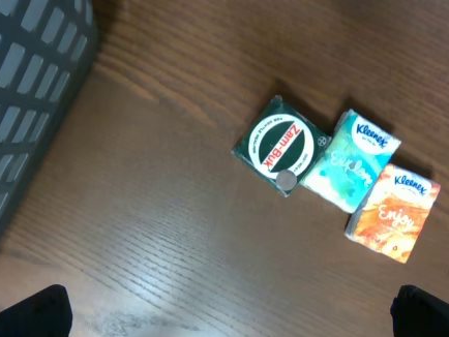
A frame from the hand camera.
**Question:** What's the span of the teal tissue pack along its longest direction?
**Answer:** 2.9 inches

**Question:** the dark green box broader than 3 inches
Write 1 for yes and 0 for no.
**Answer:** 0

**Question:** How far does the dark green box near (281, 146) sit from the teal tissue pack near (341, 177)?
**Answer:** 2.2 inches

